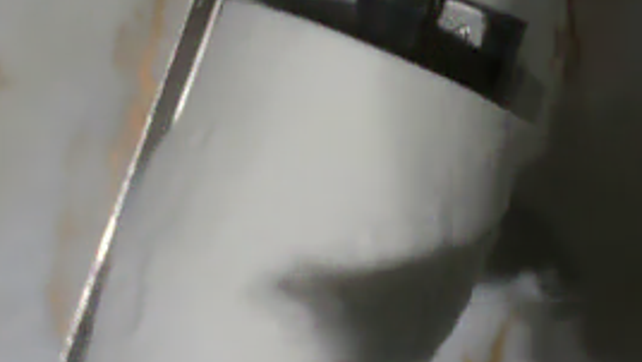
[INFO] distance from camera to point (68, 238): 361 mm.
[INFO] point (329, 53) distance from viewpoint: 245 mm.
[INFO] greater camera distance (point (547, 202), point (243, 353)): Point (547, 202).
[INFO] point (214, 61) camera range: 270 mm.
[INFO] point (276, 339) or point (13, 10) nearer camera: Point (276, 339).
